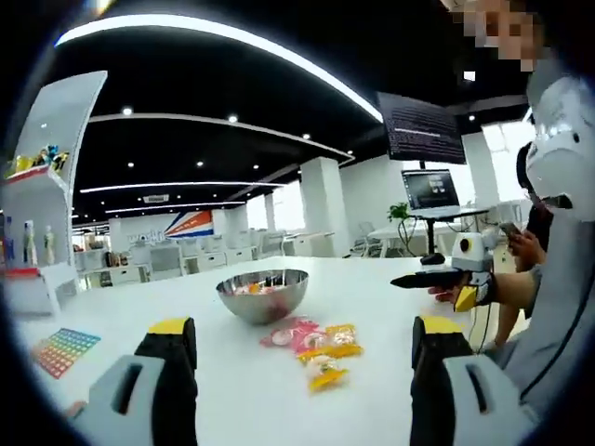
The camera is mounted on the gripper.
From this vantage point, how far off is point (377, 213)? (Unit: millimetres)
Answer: 4984 mm
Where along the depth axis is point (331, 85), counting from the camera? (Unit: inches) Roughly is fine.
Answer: 75 in
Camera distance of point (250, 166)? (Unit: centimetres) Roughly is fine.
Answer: 497 cm
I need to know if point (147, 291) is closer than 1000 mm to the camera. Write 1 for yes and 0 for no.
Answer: 1
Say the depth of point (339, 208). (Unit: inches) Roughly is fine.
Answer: 189 in
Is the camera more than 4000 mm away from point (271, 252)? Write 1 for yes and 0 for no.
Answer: 0
